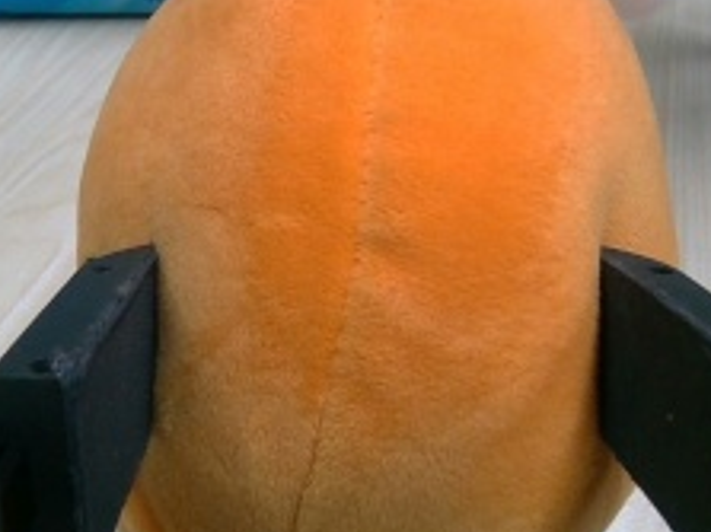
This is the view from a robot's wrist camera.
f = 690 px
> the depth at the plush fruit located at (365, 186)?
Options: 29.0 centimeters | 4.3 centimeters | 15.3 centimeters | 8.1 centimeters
8.1 centimeters
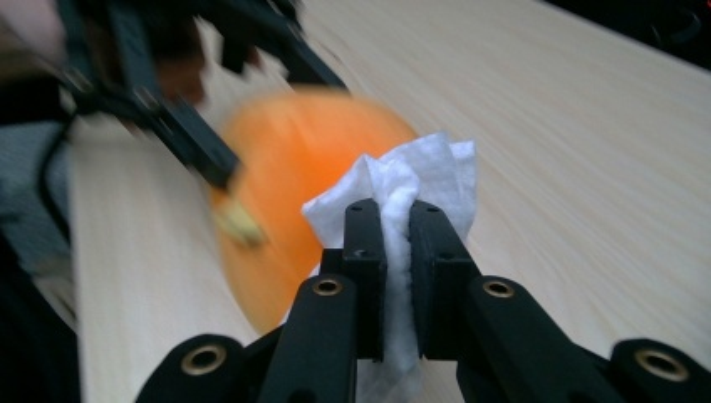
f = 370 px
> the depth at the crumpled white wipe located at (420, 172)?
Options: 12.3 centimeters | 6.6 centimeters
12.3 centimeters
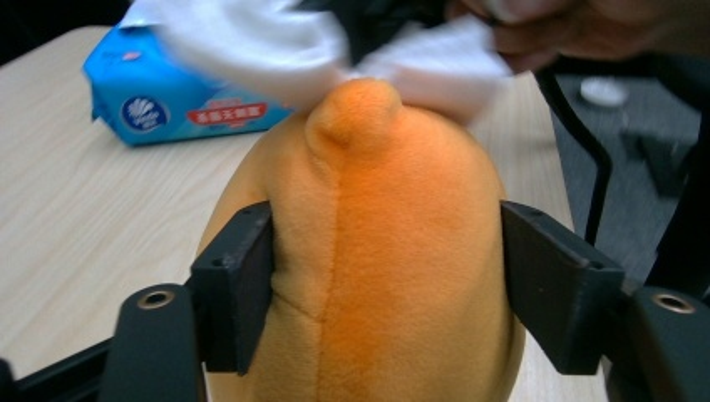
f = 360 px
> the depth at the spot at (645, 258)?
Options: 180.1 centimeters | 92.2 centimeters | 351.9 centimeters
92.2 centimeters
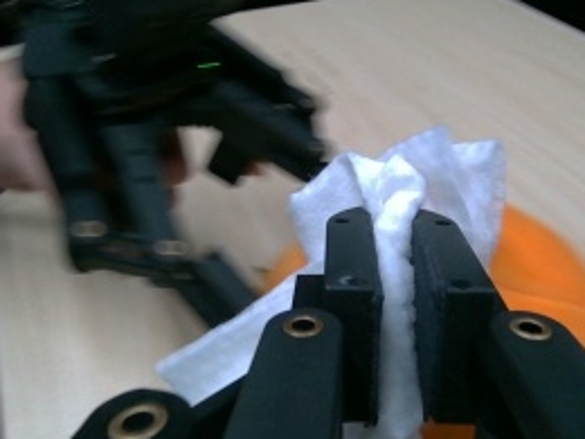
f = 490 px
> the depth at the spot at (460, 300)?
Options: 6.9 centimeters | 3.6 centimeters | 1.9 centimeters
6.9 centimeters
